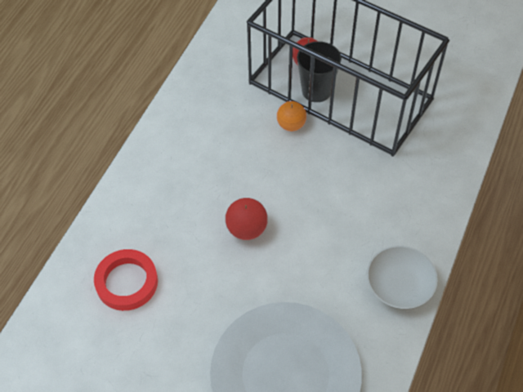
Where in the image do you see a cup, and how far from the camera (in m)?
(320,67), 1.693 m

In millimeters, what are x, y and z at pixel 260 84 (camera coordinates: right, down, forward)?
(-3, -233, 1702)

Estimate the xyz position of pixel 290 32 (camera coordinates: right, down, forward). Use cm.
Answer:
(6.3, -35.8, 178.1)

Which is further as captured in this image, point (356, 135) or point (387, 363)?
point (356, 135)

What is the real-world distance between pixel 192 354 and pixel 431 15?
37.00 inches

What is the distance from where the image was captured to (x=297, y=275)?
147.6cm

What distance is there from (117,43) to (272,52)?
1.282 m

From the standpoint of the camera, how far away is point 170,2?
299.9 centimetres

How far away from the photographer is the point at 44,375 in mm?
1379

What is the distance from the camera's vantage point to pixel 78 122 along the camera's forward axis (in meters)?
2.703

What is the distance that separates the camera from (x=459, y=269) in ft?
7.864

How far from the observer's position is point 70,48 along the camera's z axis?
2.879 metres

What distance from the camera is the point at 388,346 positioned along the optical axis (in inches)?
55.17

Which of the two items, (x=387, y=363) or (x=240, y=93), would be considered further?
(x=240, y=93)

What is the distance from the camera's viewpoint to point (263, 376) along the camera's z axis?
4.494 feet

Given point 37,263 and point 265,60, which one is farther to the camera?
point 37,263

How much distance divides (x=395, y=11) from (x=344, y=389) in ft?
2.936

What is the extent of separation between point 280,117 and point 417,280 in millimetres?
421
